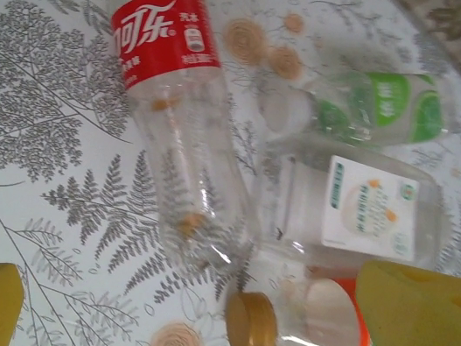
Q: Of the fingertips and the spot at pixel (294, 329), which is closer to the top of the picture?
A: The fingertips
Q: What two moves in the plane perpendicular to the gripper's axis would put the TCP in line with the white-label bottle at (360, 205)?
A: Right by 121 millimetres / down by 64 millimetres
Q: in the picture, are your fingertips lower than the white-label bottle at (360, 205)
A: Yes
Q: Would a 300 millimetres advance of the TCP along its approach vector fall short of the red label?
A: No
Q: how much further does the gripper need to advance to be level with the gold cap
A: Around 72 millimetres
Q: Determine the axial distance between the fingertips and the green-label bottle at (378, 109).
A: Around 164 millimetres
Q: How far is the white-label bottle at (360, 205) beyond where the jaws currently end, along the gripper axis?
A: Around 127 millimetres
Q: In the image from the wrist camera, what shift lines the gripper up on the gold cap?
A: Right by 39 millimetres / down by 114 millimetres
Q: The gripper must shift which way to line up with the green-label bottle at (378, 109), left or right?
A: Right
